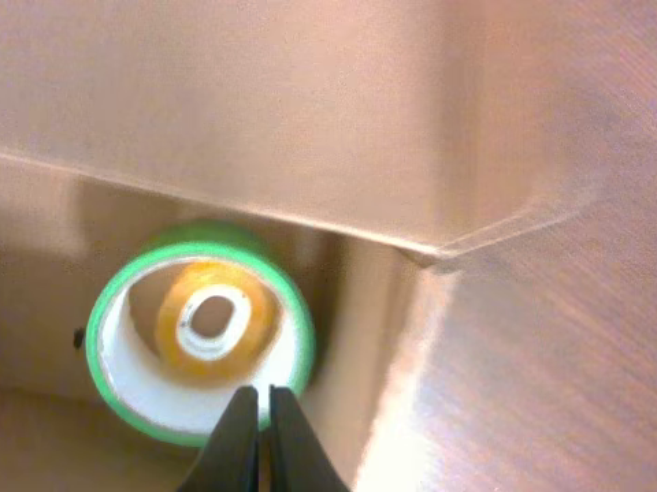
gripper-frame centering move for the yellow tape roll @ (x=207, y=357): Left: 3.1 cm; down: 7.6 cm.
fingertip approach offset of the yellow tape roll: 11.2 cm.
